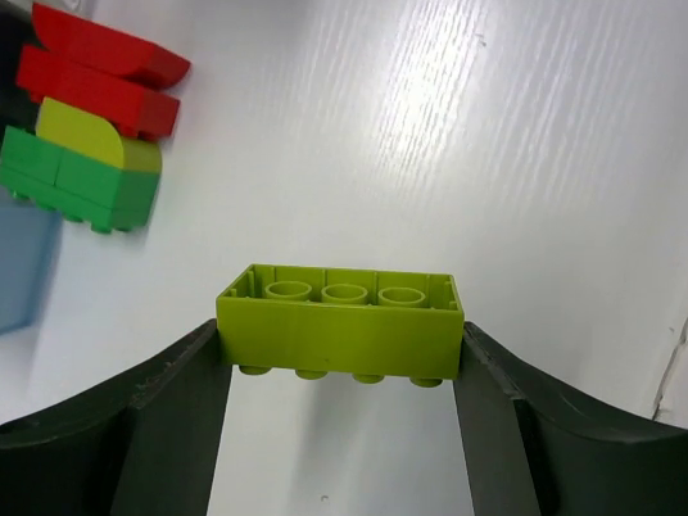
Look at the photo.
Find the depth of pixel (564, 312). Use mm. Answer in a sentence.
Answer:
The distance between the camera and pixel (564, 312) comes out to 226 mm.
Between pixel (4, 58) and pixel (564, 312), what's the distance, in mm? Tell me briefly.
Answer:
As the crow flies, pixel (4, 58) to pixel (564, 312) is 287 mm.
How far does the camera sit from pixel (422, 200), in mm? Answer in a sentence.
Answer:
In this image, the depth of pixel (422, 200) is roughly 235 mm.
